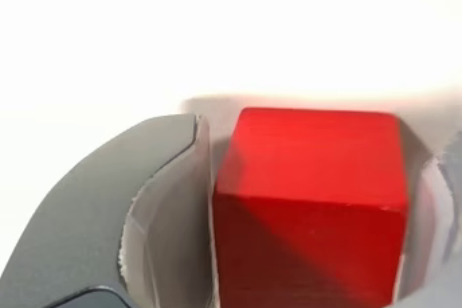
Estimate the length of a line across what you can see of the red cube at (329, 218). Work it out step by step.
True size ≈ 3.9 cm
Edge pixels: (213, 214), (406, 221)
Size in the image = √((406 − 213)² + (221 − 214)²) = 193 px
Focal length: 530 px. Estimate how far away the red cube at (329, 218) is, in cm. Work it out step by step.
Depth = focal length × true size / size in the image = 530 × 3.9 / 193 = 10.7 cm
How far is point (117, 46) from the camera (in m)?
0.142
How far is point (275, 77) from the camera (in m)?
0.136
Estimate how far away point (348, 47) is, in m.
0.128
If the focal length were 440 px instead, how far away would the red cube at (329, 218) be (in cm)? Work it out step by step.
Depth = focal length × true size / size in the image = 440 × 3.9 / 193 = 8.9 cm
